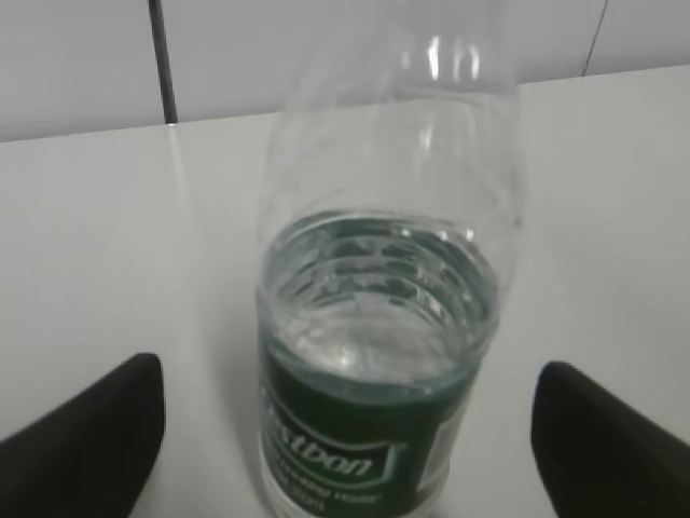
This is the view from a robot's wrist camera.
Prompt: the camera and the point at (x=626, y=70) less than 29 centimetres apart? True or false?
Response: False

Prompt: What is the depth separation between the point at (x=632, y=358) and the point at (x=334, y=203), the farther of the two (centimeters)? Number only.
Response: 7.8

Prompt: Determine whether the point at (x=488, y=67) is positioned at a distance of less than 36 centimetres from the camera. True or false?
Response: False

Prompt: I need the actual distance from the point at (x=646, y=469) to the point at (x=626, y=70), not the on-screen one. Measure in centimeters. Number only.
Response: 58.8

